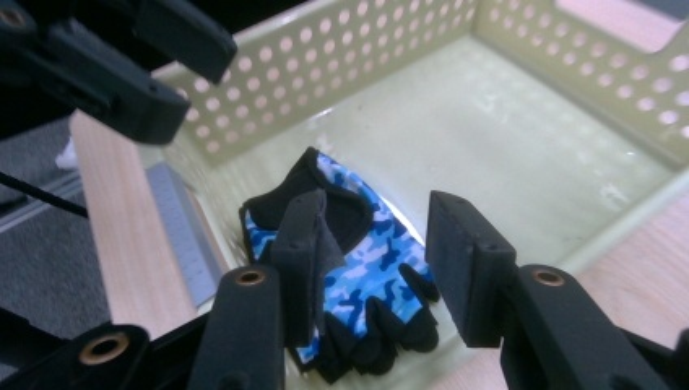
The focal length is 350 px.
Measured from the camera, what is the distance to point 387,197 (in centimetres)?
23.9

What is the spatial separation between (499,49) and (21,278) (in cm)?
128.2

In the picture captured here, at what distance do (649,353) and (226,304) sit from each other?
0.240 feet

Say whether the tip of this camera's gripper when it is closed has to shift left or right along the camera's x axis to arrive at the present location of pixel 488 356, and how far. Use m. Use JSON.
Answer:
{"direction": "right", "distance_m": 0.067}

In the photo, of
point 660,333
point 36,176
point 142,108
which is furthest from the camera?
point 36,176

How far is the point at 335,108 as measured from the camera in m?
0.29

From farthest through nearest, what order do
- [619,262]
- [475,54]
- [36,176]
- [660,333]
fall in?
[36,176]
[475,54]
[619,262]
[660,333]

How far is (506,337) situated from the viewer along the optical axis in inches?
2.86

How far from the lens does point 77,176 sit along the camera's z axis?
1.14m

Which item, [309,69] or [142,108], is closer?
[142,108]

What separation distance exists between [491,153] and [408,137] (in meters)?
0.06

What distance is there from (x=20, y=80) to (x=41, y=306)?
3.690 feet

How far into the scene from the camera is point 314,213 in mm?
89

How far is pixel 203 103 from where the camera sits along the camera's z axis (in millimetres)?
229

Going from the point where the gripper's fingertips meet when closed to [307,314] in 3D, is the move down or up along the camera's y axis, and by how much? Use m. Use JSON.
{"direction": "down", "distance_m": 0.019}

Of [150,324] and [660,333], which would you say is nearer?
[660,333]

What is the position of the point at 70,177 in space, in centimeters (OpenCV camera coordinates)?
(-89.1, -5.5, 114.3)

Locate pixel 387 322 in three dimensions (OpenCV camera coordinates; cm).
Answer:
(2.1, 6.3, 17.3)

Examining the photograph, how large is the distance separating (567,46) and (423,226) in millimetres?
167

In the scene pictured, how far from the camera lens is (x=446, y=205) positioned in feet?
0.30

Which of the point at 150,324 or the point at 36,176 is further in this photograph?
the point at 36,176

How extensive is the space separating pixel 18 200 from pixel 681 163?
154.4cm

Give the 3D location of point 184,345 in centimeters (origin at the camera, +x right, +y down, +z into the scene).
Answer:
(-2.9, 2.8, 6.5)

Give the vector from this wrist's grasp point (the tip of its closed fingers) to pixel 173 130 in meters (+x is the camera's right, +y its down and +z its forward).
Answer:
(-0.071, -0.030, 0.017)

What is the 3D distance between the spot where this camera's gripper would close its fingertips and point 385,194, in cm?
13.0

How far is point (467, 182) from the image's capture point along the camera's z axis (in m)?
0.24

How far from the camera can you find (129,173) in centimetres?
27.8
